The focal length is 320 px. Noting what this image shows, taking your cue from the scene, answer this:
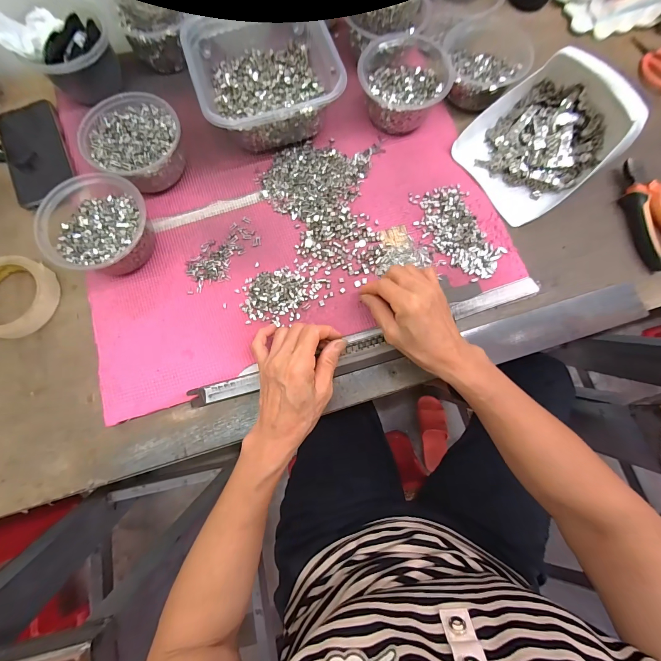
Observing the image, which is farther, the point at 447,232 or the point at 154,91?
the point at 154,91

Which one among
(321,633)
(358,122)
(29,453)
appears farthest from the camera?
(358,122)

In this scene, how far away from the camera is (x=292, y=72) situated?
440 mm

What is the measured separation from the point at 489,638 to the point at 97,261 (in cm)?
48.3

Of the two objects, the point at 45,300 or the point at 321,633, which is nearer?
the point at 321,633

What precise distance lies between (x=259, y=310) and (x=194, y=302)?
0.267ft

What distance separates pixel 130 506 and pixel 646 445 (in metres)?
1.180

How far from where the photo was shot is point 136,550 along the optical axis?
93.6cm

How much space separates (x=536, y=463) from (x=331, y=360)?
0.720 feet

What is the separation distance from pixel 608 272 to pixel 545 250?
8.2 cm

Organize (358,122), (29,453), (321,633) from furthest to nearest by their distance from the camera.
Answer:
(358,122) → (29,453) → (321,633)

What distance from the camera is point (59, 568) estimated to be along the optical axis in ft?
2.065

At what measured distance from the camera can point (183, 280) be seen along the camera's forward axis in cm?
38.9

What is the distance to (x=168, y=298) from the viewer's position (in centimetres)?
38.5

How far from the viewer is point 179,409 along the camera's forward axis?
1.203 feet

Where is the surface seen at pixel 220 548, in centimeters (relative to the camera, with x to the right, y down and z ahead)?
(-9.8, 19.6, 28.3)

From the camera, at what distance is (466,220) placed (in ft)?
1.322

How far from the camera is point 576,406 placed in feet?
1.766

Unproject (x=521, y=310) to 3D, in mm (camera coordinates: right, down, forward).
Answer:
(237, -24, 390)

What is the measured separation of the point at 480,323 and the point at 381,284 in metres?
0.150

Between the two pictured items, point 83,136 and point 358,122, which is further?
point 358,122

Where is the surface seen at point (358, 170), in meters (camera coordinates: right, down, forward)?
(0.038, -0.215, 0.424)

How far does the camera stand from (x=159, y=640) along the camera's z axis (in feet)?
0.908
